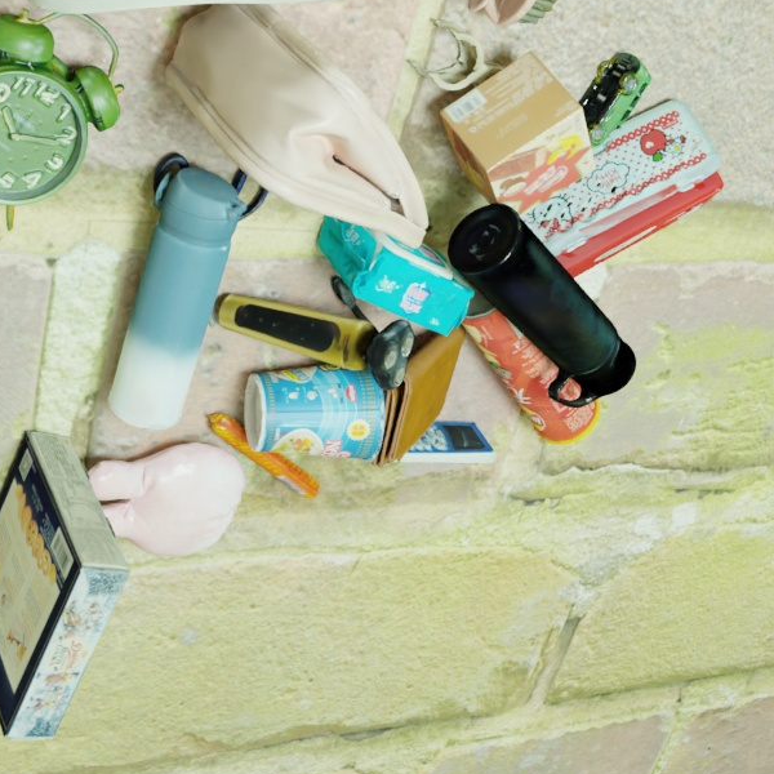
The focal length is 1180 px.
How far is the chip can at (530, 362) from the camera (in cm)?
114.9
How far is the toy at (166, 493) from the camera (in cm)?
107.1
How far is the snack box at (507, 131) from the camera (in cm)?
99.2
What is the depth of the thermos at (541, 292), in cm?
104.2
